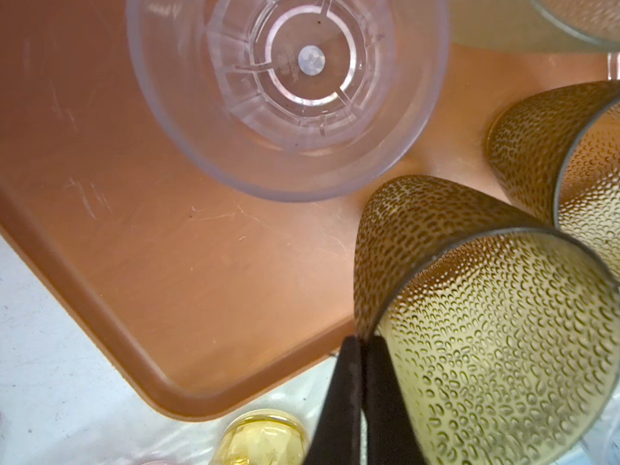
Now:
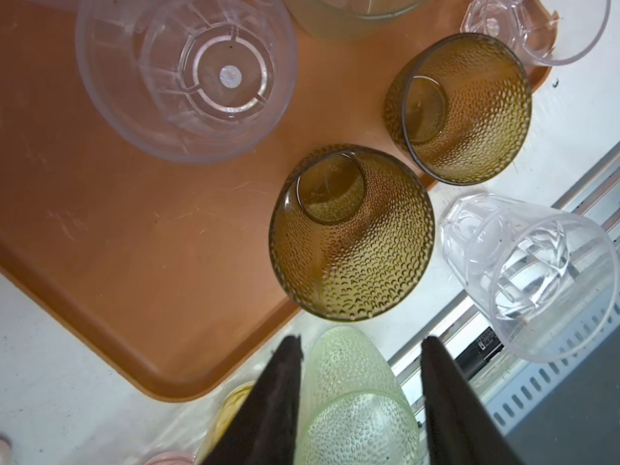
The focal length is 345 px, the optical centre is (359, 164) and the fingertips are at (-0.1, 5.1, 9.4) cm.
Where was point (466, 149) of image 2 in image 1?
[589, 215]
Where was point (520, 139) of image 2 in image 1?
out of view
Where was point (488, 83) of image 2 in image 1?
out of view
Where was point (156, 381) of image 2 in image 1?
[162, 391]
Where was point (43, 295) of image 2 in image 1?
[49, 273]
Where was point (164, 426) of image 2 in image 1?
[163, 434]
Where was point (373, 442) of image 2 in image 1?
out of view
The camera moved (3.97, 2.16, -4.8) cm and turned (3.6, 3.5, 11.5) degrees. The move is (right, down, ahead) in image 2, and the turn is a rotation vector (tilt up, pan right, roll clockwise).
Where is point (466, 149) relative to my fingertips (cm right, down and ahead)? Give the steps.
In image 1: (589, 215)
Lens distortion: small
Without the rotation = (589, 215) rotated by (-3.6, -3.5, -11.5) degrees = (569, 191)
Disparity in x = 569 − 466 = 103 px
Pixels from centre = 569 − 359 = 210 px
Depth = (focal length × move right − pixels from centre × move ahead) / disparity = (345 × 3.97 − 210 × (-4.8)) / 103 = (1369.65 − (-1008)) / 103 = 2377.65 / 103 = 23.1 cm
Right of the camera = (x − centre x) × depth / focal length = (466 − 359) × 23.1 / 345 = 7.2 cm
Down from the camera = (y − centre y) × depth / focal length = (149 − 164) × 23.1 / 345 = -1.0 cm
From the fingertips = (right, down, depth) − fingertips = (7.2, -1.0, 23.1) − (-0.1, 5.1, 9.4) = (7.3, -6.1, 13.7) cm
Would the fingertips close on that exact spot? no
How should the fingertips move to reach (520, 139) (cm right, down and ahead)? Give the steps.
In image 1: out of view, so can't triangulate
Estimated depth ≈ 18.4 cm
Right of the camera = (x − centre x) × depth / focal length = (520 − 359) × 18.4 / 345 = 8.6 cm
Down from the camera = (y − centre y) × depth / focal length = (139 − 164) × 18.4 / 345 = -1.3 cm
From the fingertips = (right, down, depth) − fingertips = (8.6, -1.3, 18.4) − (-0.1, 5.1, 9.4) = (8.7, -6.4, 9.0) cm
Would the fingertips close on that exact spot? no
